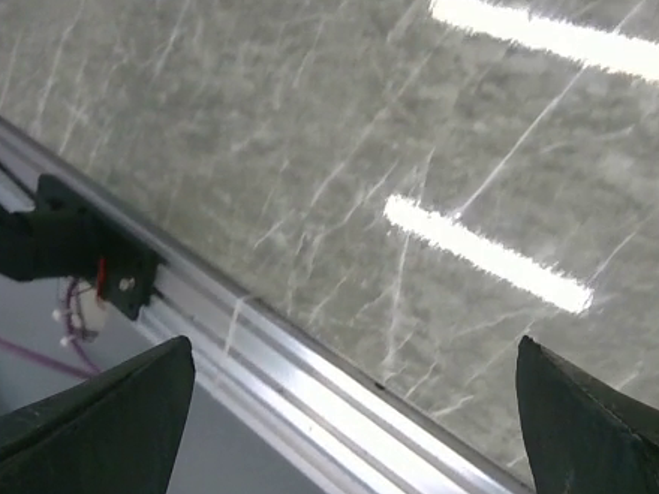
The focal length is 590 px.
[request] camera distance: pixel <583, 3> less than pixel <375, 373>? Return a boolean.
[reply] True
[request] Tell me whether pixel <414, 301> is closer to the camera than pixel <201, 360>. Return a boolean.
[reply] True
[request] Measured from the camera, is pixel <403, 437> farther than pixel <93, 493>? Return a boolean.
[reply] True
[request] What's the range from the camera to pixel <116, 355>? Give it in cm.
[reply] 57.1
